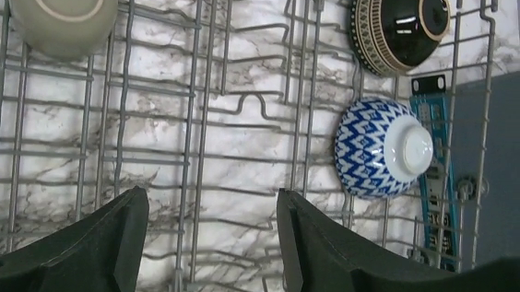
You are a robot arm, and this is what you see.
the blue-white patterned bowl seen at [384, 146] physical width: 10cm
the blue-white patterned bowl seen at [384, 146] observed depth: 35cm
